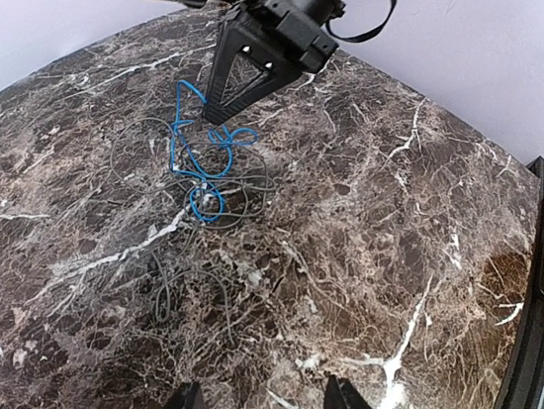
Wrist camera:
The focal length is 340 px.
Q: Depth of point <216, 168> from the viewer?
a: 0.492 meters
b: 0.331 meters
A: b
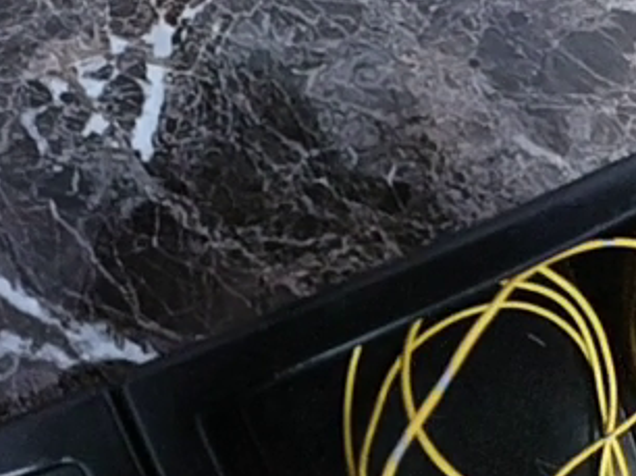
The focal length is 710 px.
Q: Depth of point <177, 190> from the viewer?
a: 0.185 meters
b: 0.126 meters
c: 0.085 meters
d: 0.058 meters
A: a
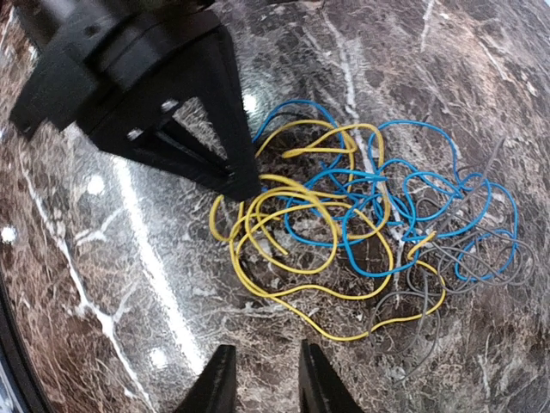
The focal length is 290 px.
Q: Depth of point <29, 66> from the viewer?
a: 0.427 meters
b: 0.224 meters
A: b
